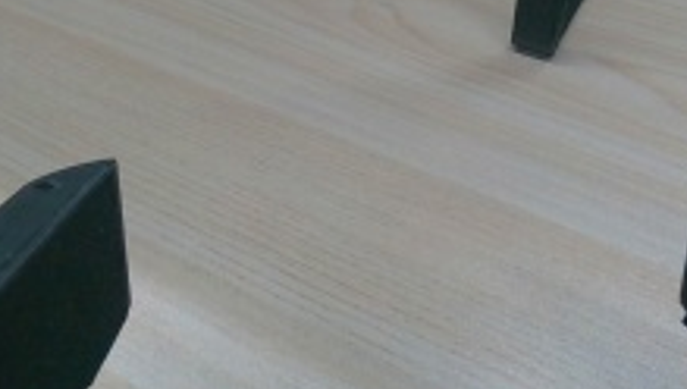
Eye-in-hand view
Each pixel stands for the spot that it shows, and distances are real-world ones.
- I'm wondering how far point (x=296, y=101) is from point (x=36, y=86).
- 5.5 cm
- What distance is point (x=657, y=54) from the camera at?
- 14.3 cm
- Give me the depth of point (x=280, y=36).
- 15.1 cm
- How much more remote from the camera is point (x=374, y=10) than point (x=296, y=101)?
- 2.3 cm
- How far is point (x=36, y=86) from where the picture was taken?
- 14.0 cm
